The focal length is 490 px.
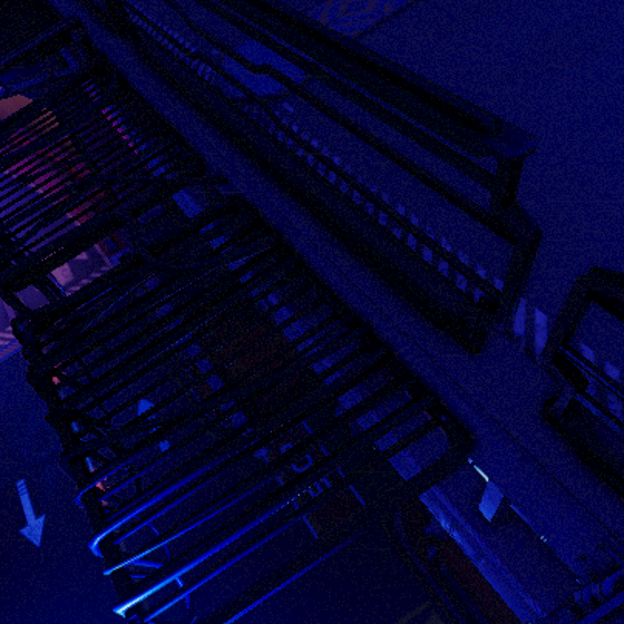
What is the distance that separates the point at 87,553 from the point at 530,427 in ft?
55.8

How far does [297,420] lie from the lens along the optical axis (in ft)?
10.1

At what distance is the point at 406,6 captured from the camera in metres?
5.15

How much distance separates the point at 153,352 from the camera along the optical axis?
3478 millimetres

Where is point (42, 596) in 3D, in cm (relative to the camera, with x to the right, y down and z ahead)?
(-896, 948, 1426)

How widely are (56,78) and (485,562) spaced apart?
7679mm

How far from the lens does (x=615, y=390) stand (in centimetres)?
199

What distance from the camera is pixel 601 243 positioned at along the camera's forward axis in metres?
3.24

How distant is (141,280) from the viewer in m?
3.93

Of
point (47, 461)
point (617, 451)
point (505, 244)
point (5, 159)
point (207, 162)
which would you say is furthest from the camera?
point (47, 461)

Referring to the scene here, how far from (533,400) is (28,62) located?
762 cm

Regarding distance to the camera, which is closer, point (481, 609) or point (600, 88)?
point (600, 88)

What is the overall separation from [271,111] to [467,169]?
1716mm

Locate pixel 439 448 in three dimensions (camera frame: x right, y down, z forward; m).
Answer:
(1.25, 1.40, 5.08)

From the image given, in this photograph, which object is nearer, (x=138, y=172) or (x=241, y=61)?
(x=241, y=61)

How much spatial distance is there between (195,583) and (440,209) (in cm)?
285

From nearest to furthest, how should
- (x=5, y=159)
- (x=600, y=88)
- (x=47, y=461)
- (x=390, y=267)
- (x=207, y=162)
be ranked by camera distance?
(x=390, y=267) < (x=600, y=88) < (x=207, y=162) < (x=5, y=159) < (x=47, y=461)

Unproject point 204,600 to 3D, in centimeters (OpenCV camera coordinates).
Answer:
(-326, 879, 1373)

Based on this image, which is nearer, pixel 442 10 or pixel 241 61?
pixel 241 61

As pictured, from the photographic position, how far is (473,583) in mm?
13188

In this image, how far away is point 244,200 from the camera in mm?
4290

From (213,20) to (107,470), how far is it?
504 centimetres

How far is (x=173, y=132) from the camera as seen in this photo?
5.13 m
